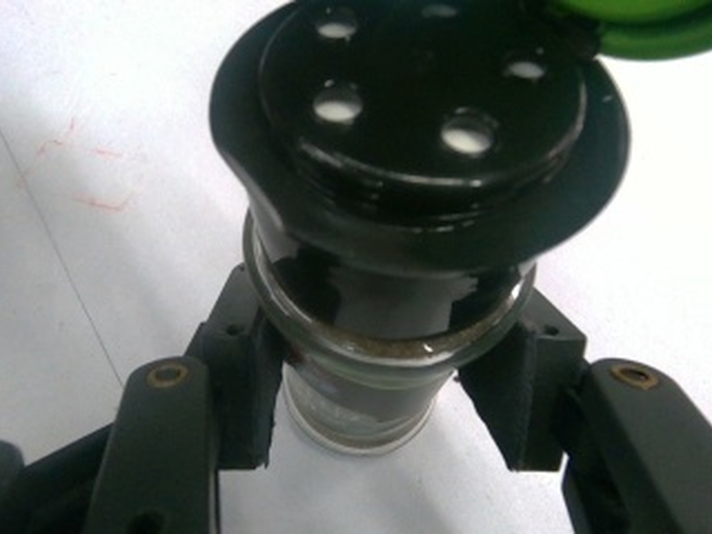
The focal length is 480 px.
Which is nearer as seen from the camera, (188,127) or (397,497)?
(397,497)

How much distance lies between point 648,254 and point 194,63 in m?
0.187

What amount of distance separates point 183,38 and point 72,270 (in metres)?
0.118

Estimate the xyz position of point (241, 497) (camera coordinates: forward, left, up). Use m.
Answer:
(0.121, 0.029, -0.059)

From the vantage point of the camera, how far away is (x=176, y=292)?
148 millimetres

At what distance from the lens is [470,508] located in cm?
12.4

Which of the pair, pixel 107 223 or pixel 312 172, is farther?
pixel 107 223

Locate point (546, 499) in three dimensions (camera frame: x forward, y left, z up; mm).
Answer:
(126, -48, -59)

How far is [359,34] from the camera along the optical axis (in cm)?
4.3

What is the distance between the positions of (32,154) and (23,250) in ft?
0.140

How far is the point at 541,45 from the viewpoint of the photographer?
0.142 feet

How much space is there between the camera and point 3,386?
0.428 ft

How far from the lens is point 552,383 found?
0.237ft

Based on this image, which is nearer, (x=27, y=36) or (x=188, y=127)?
(x=188, y=127)

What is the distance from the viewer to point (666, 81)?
0.677 feet

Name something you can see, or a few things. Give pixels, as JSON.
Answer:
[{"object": "small glass shaker jar", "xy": [379, 379]}]

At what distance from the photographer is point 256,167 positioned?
0.041m
